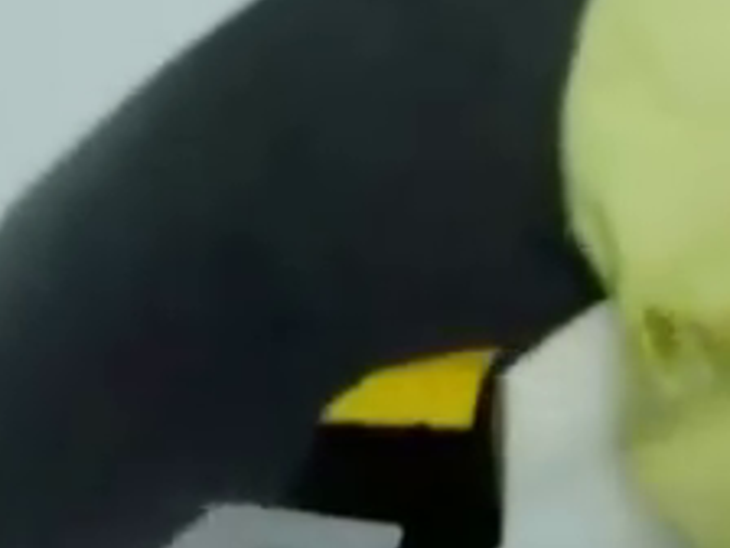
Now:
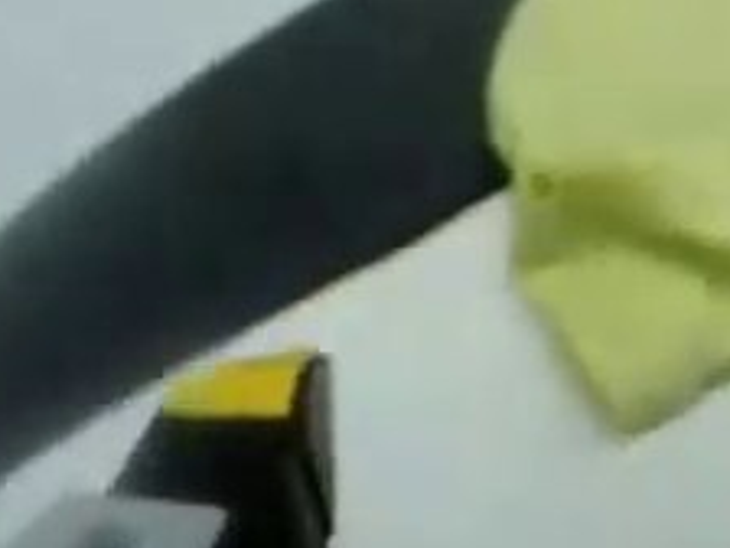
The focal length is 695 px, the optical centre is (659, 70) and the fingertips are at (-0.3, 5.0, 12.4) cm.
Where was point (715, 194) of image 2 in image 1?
out of view
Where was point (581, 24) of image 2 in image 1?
[691, 2]
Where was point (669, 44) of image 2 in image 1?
out of view
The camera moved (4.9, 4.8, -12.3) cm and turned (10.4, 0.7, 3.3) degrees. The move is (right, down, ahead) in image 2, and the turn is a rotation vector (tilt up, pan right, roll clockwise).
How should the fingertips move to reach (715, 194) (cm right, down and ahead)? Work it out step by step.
Same point in image 1: out of view, so can't triangulate
Estimated depth: about 30.7 cm
Right of the camera = (x - centre x) * depth / focal length = (715 - 659) * 30.7 / 695 = 2.5 cm
Down from the camera = (y - centre y) * depth / focal length = (194 - 70) * 30.7 / 695 = 5.5 cm
Offset = (right, down, depth) - fingertips = (2.5, 5.5, 30.7) - (-0.3, 5.0, 12.4) = (2.8, 0.5, 18.3) cm
Is that point where the fingertips would close? no
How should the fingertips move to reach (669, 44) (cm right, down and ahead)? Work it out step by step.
Same point in image 1: out of view, so can't triangulate
Estimated depth: about 37.4 cm
Right of the camera = (x - centre x) * depth / focal length = (669 - 659) * 37.4 / 695 = 0.5 cm
Down from the camera = (y - centre y) * depth / focal length = (44 - 70) * 37.4 / 695 = -1.4 cm
Offset = (right, down, depth) - fingertips = (0.5, -1.4, 37.4) - (-0.3, 5.0, 12.4) = (0.8, -6.4, 25.0) cm
Is that point where the fingertips would close? no
